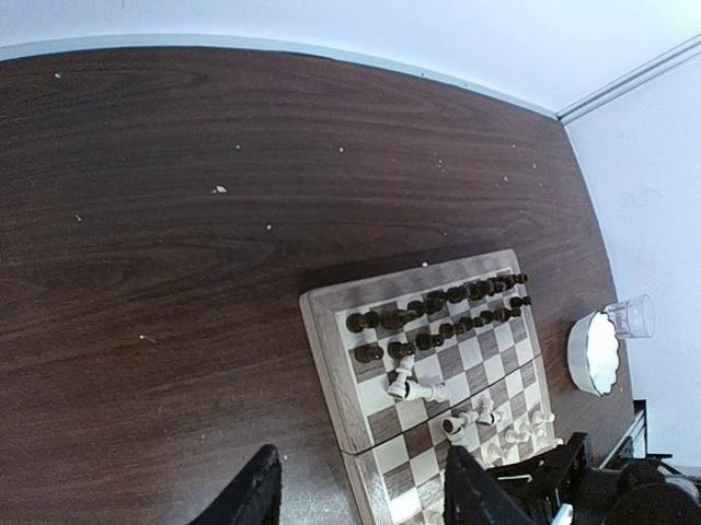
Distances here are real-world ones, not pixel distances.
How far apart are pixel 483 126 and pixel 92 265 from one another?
0.543 metres

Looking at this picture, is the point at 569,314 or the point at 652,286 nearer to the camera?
the point at 569,314

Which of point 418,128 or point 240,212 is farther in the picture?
point 418,128

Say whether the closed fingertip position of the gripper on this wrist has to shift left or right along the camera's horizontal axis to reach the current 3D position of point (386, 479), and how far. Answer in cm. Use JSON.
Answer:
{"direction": "right", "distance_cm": 2.1}

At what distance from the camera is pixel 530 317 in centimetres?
43.9

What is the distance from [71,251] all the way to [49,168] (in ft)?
0.259

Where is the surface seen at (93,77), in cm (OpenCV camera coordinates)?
(-25.6, -18.8, 25.6)

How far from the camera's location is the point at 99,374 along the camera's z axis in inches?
8.78

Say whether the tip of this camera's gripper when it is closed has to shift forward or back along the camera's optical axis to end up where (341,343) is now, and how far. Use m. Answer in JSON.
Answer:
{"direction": "forward", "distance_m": 0.209}

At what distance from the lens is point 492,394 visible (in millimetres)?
376

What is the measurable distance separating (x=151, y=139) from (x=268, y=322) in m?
0.195

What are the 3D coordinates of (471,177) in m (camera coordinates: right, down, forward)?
(0.151, -0.130, 0.477)

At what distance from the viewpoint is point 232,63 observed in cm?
33.4

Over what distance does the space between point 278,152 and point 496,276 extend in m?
0.277

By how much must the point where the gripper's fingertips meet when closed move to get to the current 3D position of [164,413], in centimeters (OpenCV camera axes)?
(-15.1, 5.5, 14.9)

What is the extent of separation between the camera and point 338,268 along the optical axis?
1.134 ft

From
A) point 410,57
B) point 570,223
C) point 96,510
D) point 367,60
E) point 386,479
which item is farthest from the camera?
point 570,223

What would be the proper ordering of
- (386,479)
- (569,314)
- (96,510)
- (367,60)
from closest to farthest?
(96,510) → (386,479) → (367,60) → (569,314)

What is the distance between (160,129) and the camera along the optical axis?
0.284 m

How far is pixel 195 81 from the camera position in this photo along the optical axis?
1.015 ft

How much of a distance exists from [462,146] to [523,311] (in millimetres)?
240

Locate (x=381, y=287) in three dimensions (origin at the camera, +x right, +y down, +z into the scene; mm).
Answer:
(19, 13, 335)

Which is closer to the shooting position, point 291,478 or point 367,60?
point 291,478

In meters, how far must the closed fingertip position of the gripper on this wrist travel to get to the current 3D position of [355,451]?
0.216

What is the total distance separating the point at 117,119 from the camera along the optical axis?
0.869ft

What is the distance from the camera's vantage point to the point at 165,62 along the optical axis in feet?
0.972

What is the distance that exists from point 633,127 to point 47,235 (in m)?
0.979
